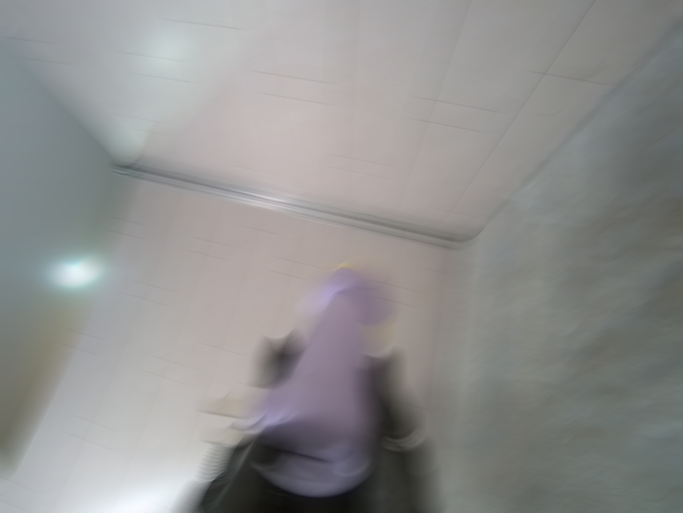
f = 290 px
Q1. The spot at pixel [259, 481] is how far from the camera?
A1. Around 71 mm

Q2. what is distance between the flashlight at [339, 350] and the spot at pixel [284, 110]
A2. Around 529 mm

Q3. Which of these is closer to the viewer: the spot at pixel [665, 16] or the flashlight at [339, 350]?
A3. The flashlight at [339, 350]

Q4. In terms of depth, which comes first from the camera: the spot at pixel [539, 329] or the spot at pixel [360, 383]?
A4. The spot at pixel [360, 383]

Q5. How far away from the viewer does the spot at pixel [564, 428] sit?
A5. Around 319 mm

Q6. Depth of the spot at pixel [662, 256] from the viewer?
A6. Around 272 mm

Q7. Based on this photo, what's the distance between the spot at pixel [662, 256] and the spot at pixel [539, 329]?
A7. Around 153 mm

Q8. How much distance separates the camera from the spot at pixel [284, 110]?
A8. Around 553 mm

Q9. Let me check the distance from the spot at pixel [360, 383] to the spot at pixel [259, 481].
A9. Around 50 mm

